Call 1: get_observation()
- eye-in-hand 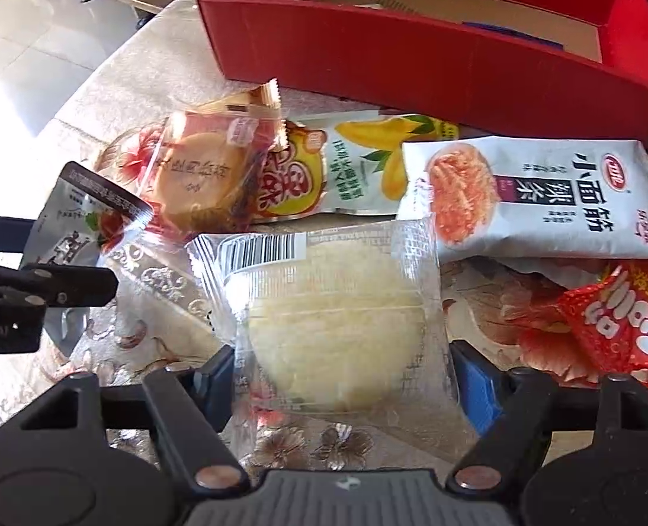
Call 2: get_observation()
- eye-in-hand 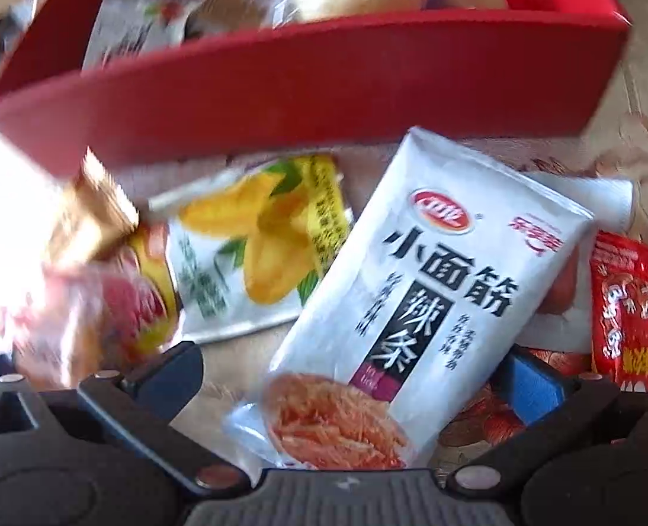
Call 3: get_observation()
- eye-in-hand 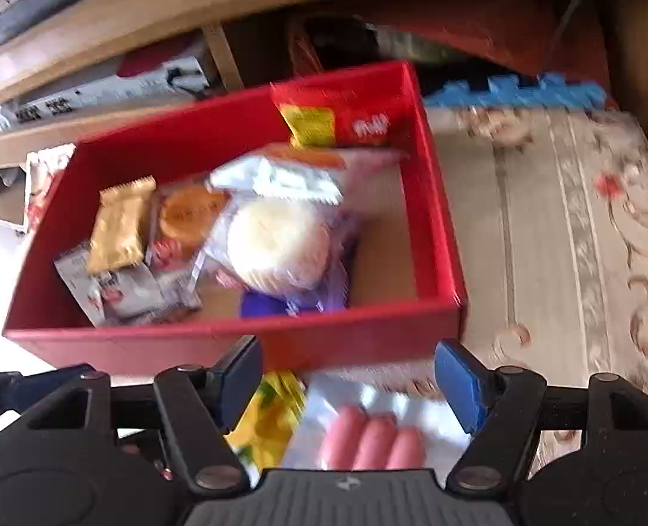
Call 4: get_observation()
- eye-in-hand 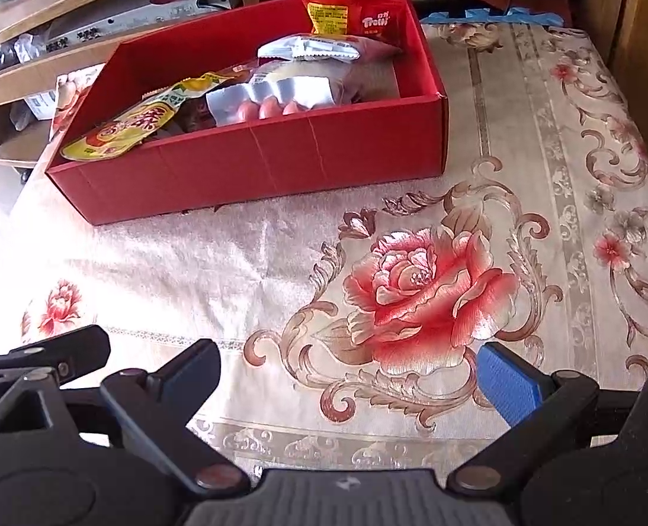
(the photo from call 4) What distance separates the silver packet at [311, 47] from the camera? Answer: The estimated depth of the silver packet at [311, 47] from the camera is 26.5 centimetres.
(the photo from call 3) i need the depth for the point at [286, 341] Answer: By my estimate, the point at [286, 341] is 20.8 centimetres from the camera.
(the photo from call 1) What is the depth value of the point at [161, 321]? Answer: The distance between the lens and the point at [161, 321] is 21.1 centimetres.
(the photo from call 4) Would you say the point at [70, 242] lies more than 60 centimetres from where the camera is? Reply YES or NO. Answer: NO
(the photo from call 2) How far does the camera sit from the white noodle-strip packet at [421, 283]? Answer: By my estimate, the white noodle-strip packet at [421, 283] is 12.9 centimetres from the camera.
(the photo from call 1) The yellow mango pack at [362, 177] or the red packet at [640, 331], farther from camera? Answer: Seen from the camera, of the yellow mango pack at [362, 177] and the red packet at [640, 331] the further one is the yellow mango pack.
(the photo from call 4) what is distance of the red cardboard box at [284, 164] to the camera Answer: The distance from the camera to the red cardboard box at [284, 164] is 27.5 centimetres.
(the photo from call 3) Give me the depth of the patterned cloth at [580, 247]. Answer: The range from the camera to the patterned cloth at [580, 247] is 24.3 centimetres.
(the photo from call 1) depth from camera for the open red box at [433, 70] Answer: Looking through the camera, the open red box at [433, 70] is about 21.7 centimetres away.
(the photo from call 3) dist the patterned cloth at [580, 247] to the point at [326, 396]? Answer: Between the patterned cloth at [580, 247] and the point at [326, 396], the distance is 18.0 centimetres.
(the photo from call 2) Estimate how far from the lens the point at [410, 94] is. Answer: The depth of the point at [410, 94] is 15.2 centimetres.
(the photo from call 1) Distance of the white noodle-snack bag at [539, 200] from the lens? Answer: Seen from the camera, the white noodle-snack bag at [539, 200] lies at a depth of 17.6 centimetres.
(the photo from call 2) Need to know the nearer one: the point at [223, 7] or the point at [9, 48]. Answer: Looking at the point at [223, 7] and the point at [9, 48], what sits nearer the lens is the point at [223, 7].
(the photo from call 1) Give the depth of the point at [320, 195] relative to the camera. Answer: Measured from the camera, the point at [320, 195] is 22.7 centimetres away.
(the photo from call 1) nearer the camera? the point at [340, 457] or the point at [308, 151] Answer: Checking the point at [340, 457] against the point at [308, 151], the one with less depth is the point at [340, 457].
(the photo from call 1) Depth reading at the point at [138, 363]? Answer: The camera is separated from the point at [138, 363] by 20.3 centimetres.
